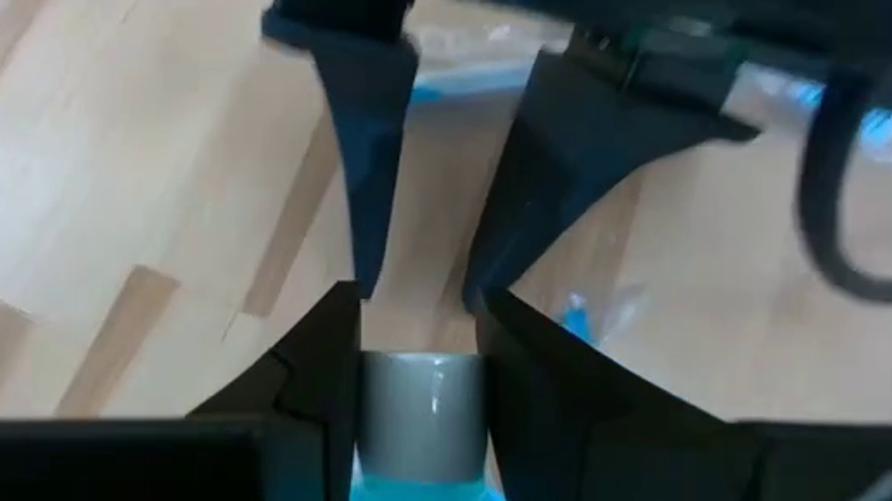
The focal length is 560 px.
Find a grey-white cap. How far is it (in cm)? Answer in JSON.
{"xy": [424, 422], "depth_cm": 8.6}
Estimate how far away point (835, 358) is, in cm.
15.6
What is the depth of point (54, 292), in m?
0.165
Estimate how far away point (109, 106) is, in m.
0.183
